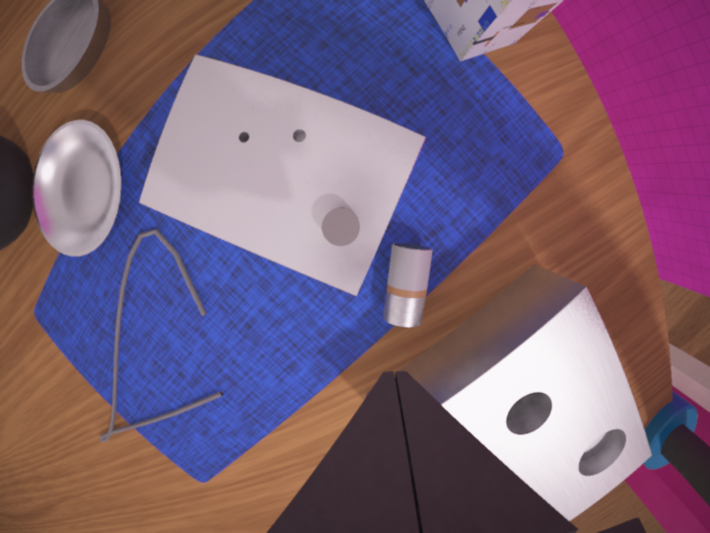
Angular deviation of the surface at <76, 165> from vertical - 89°
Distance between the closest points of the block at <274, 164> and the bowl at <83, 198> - 0.036 meters
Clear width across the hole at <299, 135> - 0.007 meters
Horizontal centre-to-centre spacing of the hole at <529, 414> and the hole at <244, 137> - 0.232 meters
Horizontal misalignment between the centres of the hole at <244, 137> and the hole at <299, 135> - 0.031 meters
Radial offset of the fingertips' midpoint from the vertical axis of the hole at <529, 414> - 0.119 meters
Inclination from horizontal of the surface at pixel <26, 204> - 71°
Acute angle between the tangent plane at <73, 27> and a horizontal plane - 0°
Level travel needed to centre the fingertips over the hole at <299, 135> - 0.098 meters
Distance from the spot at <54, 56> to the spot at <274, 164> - 0.261 meters
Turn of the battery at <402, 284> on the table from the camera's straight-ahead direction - 5°
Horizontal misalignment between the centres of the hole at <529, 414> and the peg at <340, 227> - 0.160 meters
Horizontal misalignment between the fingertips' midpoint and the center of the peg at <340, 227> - 0.045 meters
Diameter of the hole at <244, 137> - 0.006 meters
